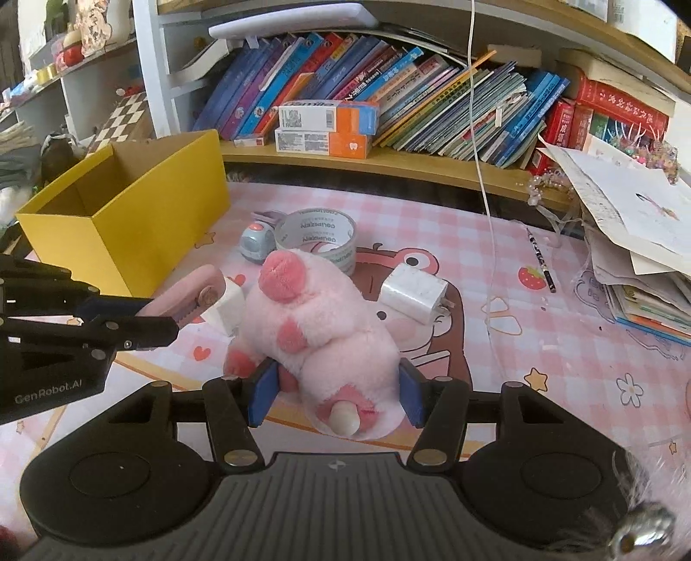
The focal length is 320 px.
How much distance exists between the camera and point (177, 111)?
1.543ft

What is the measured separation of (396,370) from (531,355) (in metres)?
0.202

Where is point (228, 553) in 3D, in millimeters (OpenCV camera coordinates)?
(-15, 38, 32)

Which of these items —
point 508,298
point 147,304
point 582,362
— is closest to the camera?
point 147,304

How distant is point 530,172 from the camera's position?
447 mm

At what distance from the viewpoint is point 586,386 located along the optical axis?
0.730 feet

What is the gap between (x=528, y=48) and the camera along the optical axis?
34.9 centimetres

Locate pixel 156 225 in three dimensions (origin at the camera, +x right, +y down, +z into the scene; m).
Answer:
(-0.190, -0.067, 0.303)

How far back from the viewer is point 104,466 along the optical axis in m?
0.043

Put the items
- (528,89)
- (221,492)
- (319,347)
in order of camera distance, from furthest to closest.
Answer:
1. (528,89)
2. (319,347)
3. (221,492)

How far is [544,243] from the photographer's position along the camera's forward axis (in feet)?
1.222

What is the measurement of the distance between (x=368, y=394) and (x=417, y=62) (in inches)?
18.76

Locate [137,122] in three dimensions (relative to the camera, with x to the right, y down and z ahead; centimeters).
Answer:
(-36.7, -30.8, 45.8)

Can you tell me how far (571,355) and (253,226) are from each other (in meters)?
0.353

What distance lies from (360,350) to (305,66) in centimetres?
48.0

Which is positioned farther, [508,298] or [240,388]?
[508,298]

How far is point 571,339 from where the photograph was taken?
0.262m

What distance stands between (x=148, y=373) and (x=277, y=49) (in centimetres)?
49.2

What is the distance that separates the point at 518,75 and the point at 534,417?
0.490 meters

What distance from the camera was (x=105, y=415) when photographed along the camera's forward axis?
6.1 cm

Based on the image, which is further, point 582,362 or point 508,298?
point 508,298

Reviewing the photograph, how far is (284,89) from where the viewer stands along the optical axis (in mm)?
453

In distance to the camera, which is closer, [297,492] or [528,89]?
[297,492]
